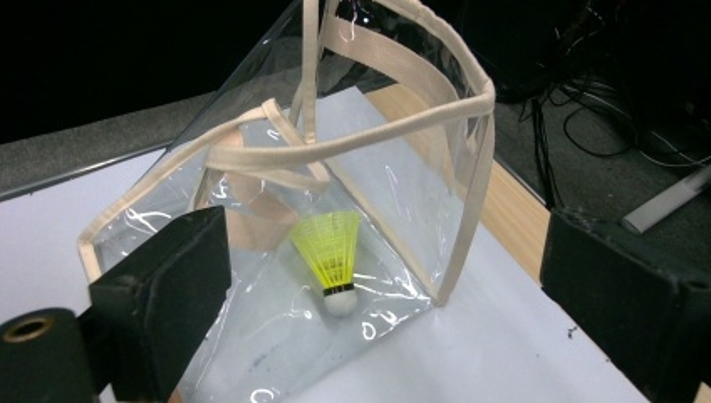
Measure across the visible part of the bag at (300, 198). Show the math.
Real size ≈ 25.2 cm
Opposite edges: (203, 110), (424, 311)
Size in pixels = sqrt((424 - 203)^2 + (311 - 110)^2) = 299 px
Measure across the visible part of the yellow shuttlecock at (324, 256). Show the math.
Real size ≈ 7.1 cm
Opposite edges: (324, 214), (324, 301)
Size in pixels = 301 - 214 = 87 px
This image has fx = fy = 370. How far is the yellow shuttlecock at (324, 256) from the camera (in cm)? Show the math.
Distance from the camera = focal length * real size / size in pixels = 370 * 7.1 / 87 = 30.2 cm
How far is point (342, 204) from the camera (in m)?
0.373
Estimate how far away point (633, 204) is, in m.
1.275
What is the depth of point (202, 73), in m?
1.238
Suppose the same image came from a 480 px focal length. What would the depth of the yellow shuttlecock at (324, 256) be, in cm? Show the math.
Distance from the camera = focal length * real size / size in pixels = 480 * 7.1 / 87 = 39.2 cm
